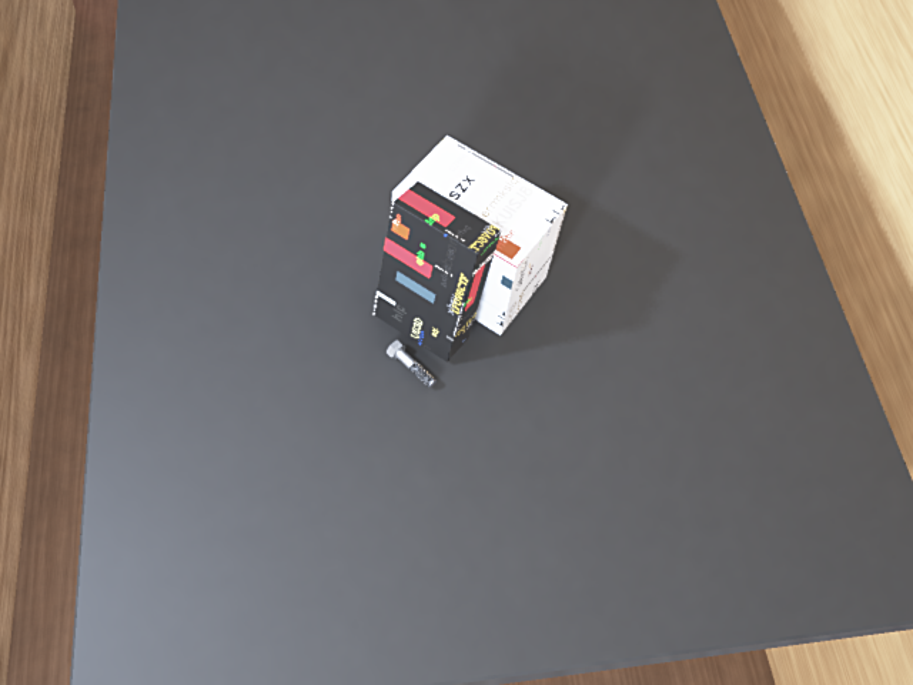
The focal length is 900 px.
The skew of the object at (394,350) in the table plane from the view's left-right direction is 45°.
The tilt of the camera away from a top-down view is 30°.
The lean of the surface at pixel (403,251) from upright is 11°.
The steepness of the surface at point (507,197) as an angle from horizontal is 0°.
